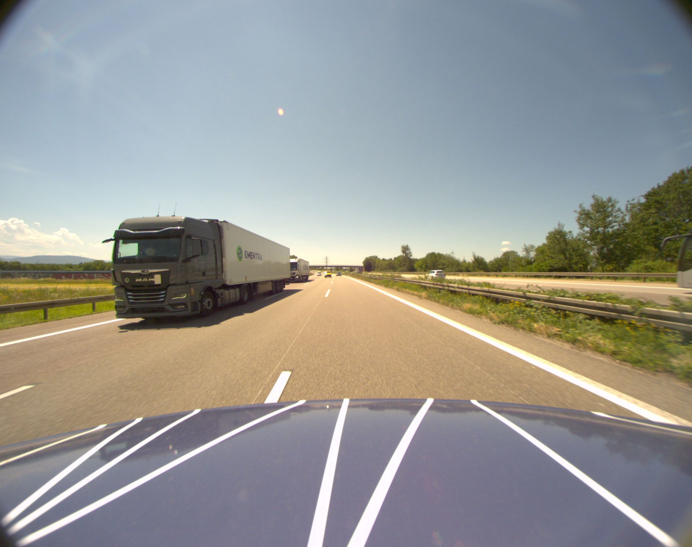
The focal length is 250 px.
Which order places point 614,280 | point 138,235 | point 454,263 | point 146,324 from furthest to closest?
point 454,263
point 614,280
point 146,324
point 138,235

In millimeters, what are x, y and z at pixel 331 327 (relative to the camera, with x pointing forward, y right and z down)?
(7387, -448, 1616)

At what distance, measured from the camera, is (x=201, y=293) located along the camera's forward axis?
907cm

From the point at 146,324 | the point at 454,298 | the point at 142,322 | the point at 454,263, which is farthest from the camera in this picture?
the point at 454,263

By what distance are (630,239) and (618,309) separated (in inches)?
1346

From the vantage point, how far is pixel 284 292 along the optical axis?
21.1 m

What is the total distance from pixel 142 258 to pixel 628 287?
28.2 m

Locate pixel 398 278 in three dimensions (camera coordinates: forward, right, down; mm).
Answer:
(23412, 4899, 532)

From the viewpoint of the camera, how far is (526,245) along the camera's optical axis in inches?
1695

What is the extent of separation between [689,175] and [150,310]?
225ft

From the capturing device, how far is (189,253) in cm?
905

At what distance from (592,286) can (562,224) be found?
17.6 meters

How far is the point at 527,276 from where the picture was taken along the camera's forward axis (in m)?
31.5

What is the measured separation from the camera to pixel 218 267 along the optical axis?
1025cm

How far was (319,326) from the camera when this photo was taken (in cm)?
750

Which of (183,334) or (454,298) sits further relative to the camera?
(454,298)

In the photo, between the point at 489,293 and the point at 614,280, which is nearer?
the point at 489,293

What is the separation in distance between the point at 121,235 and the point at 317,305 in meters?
7.80

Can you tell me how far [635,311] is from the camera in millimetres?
5181

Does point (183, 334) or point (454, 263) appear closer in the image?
point (183, 334)

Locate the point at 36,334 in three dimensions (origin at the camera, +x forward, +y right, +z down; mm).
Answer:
(8045, -10043, 1974)

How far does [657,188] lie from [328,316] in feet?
214

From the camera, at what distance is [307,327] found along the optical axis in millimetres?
7579
